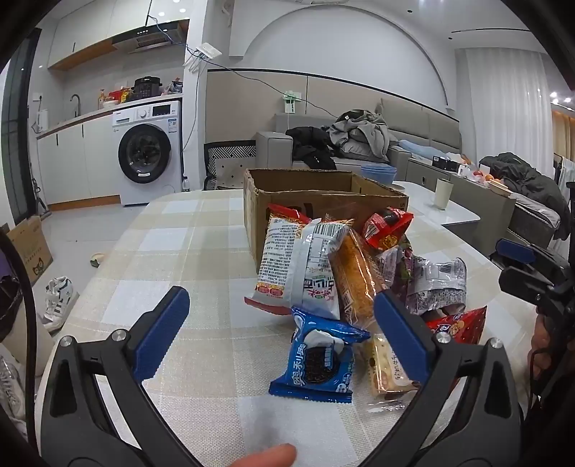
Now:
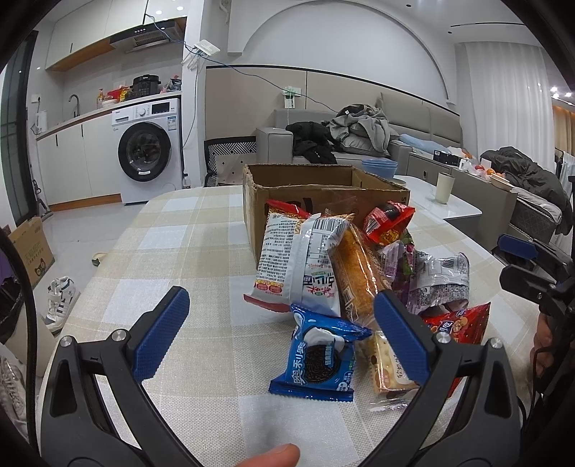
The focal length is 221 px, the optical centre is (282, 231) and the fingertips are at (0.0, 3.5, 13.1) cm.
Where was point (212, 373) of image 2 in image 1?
[212, 373]
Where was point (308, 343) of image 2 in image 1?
[308, 345]
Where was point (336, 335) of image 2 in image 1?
[336, 337]
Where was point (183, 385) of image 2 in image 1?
[182, 386]
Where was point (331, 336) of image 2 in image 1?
[330, 338]
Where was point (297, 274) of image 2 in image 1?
[298, 277]
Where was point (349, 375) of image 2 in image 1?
[348, 376]
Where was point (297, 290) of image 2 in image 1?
[297, 293]
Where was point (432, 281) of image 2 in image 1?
[429, 285]
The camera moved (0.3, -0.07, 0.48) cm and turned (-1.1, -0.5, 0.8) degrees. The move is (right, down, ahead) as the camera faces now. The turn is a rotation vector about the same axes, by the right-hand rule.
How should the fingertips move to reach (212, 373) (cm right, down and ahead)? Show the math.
In image 1: (212, 373)
Lens distortion: too large to triangulate
Depth by eye ≈ 19.6 cm
Right of the camera ≈ -7.7 cm
Down from the camera ≈ 15.4 cm
Offset = (right, down, depth) - fingertips = (-7.7, 15.4, 19.6) - (0.0, 3.5, 13.1) = (-7.7, 11.9, 6.5) cm
Between the fingers? no
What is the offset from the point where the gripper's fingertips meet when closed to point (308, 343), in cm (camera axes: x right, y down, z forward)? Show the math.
In image 1: (308, 345)
Lens distortion: too large to triangulate
Depth by eye ≈ 17.8 cm
Right of the camera ≈ 2.3 cm
Down from the camera ≈ 9.9 cm
Offset = (right, down, depth) - fingertips = (2.3, 9.9, 17.8) - (0.0, 3.5, 13.1) = (2.3, 6.4, 4.7) cm
Between the fingers? no
